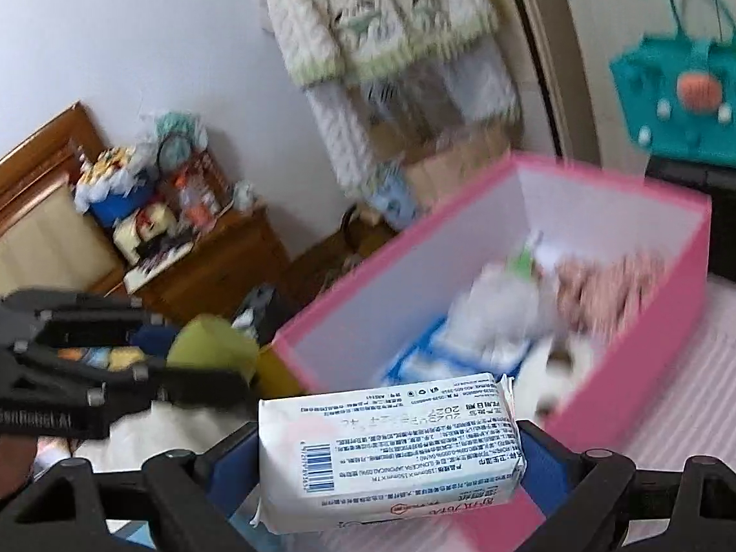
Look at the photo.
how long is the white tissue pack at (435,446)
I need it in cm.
about 7.3 centimeters
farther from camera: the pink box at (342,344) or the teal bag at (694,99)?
the teal bag
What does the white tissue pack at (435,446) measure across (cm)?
about 3.8 centimeters
